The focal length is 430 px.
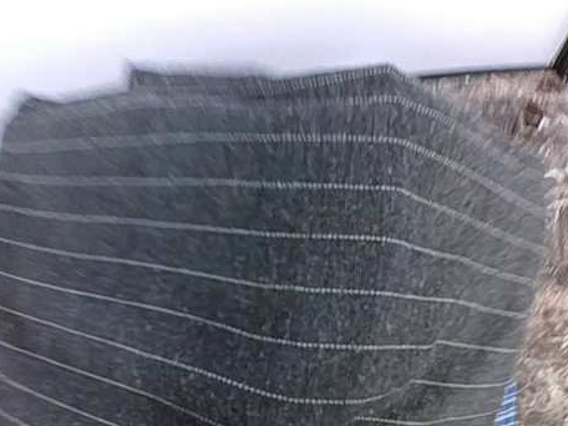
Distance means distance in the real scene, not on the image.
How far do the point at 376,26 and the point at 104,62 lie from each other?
0.294 m

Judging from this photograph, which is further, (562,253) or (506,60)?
(506,60)

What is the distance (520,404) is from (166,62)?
1.497ft

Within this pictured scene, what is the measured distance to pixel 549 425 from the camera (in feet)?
0.941

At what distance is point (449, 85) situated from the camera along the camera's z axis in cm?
50.0

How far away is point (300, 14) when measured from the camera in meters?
0.406

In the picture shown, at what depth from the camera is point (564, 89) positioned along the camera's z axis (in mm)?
533

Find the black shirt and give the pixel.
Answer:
(262, 275)

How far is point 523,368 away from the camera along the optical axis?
315 mm

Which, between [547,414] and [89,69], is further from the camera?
[89,69]

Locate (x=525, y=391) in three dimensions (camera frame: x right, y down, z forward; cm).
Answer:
(20.8, 14.9, 30.3)

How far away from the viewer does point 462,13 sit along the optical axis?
459 millimetres

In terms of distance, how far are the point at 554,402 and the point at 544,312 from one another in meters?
0.087

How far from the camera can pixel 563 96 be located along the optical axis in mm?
521

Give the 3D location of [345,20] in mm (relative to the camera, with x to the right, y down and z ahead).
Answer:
(67, -208, 428)

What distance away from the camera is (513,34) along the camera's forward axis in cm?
51.3

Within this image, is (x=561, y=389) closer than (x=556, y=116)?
Yes

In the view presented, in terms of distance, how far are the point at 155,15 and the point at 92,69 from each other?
3.24 inches
